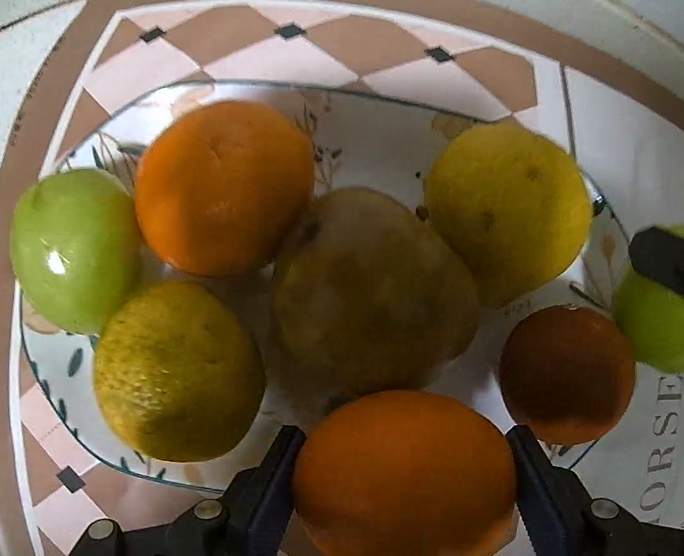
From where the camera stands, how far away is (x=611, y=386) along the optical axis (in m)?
0.108

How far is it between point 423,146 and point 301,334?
0.339 ft

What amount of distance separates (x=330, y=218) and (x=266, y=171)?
2.9 centimetres

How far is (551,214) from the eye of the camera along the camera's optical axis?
105mm

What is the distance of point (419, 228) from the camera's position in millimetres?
101

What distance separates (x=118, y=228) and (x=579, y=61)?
280 millimetres

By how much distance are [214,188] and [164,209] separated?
0.018 m

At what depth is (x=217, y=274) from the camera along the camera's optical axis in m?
0.125

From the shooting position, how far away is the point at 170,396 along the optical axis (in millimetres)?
94

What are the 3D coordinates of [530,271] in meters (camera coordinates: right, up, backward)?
(0.060, 0.003, -0.114)

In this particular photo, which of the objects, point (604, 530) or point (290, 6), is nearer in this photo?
point (604, 530)

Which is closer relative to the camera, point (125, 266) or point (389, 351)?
point (389, 351)

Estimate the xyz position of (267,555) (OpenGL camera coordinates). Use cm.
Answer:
(-1.9, -5.8, -6.7)

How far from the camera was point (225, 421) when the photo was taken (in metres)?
0.102

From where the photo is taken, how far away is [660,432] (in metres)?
0.166

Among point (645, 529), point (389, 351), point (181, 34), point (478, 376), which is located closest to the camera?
point (645, 529)

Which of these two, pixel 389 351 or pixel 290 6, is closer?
pixel 389 351

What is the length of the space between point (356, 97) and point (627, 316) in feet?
0.451

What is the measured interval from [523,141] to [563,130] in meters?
0.116

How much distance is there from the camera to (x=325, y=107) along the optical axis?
0.497 feet

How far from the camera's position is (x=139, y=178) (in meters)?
0.115

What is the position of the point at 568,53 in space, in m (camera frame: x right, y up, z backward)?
(0.143, 0.160, -0.201)

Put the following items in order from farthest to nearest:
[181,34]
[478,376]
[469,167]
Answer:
[181,34] → [478,376] → [469,167]
